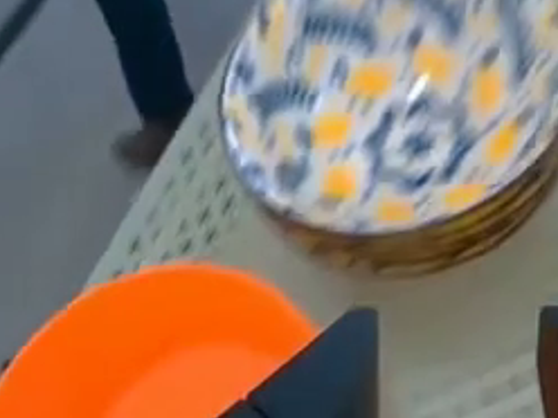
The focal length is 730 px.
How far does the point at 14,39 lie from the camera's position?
1.979 meters

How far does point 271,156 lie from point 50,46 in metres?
1.803

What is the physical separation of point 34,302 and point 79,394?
1.370 meters

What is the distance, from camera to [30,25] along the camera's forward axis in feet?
6.532

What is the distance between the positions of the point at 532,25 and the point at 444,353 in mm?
123

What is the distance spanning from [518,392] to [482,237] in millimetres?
70

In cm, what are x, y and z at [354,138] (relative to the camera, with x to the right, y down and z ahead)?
(2.9, -2.7, 27.5)

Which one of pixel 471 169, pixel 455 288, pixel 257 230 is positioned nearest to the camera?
pixel 471 169

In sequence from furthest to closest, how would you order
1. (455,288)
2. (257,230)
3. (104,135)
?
(104,135), (257,230), (455,288)

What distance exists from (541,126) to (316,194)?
8.1 cm

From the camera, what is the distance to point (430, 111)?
0.889 feet

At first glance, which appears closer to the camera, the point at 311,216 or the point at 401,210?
the point at 311,216

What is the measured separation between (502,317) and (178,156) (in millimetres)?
174

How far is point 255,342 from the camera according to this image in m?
0.252

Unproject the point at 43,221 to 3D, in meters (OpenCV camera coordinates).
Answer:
(-0.491, 0.027, 1.657)

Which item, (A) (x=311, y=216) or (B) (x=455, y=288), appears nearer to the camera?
(A) (x=311, y=216)

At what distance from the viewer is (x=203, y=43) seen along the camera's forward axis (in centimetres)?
175.4

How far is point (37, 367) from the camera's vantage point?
0.829ft

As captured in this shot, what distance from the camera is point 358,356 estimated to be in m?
0.087

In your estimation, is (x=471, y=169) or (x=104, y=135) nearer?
(x=471, y=169)

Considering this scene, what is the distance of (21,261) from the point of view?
162.6cm

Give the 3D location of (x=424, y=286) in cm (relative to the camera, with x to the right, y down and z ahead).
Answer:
(5.8, 3.1, 28.3)

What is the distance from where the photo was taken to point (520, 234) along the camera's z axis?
0.917ft
